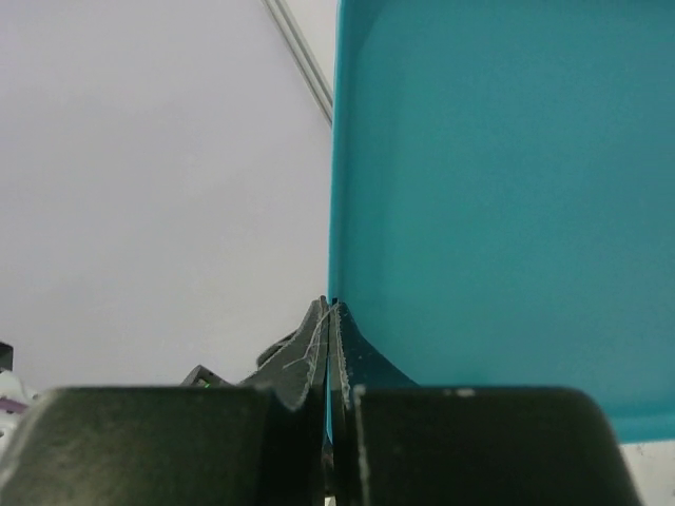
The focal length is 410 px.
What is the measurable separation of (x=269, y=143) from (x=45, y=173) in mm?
383

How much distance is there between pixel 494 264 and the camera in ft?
0.524

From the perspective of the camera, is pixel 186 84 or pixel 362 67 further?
pixel 186 84

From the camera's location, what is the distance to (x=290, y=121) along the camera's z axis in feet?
2.768

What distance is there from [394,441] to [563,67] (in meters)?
0.146

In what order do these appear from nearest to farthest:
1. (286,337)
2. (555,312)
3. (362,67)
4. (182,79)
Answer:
(362,67) < (555,312) < (182,79) < (286,337)

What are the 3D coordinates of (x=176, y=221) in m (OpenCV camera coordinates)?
(-0.289, -0.059, 0.748)

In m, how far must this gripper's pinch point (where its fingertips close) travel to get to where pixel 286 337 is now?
0.744

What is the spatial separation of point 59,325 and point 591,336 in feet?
2.470

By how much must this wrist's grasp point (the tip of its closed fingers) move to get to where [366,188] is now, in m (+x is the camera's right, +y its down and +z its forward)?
(0.014, -0.046, 0.006)

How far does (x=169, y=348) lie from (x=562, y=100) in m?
0.761

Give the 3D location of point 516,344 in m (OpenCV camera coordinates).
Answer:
(0.076, 0.038, 0.172)

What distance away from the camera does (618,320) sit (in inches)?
6.58

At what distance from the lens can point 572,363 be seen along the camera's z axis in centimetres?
17.5

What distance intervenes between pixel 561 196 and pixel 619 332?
2.62 inches

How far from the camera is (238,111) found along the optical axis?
0.790 m

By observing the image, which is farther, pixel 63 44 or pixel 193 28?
pixel 193 28

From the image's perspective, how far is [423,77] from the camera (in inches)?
5.52

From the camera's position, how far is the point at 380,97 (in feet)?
0.475

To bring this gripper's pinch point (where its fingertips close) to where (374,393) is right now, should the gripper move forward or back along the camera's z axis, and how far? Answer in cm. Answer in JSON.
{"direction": "back", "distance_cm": 11.5}

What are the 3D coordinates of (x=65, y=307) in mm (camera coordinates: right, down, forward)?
(-444, 88, 671)

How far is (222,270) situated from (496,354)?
26.94 inches

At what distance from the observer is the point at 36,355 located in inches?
25.82

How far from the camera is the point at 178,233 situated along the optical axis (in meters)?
0.751

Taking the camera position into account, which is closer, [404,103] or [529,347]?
[404,103]

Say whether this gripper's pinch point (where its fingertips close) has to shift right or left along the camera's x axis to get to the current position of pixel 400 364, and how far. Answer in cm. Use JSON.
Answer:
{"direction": "right", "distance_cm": 3.0}

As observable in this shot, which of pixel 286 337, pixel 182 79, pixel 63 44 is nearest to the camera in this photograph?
pixel 63 44
